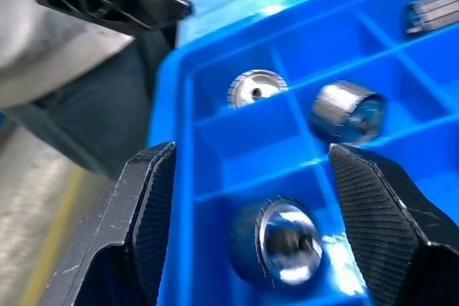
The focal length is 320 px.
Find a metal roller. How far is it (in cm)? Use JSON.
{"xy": [348, 110], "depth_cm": 14.5}
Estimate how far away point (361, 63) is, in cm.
15.6
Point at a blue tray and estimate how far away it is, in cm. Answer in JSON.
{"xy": [248, 154], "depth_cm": 17.9}
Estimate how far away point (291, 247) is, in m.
0.125
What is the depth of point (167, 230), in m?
0.081
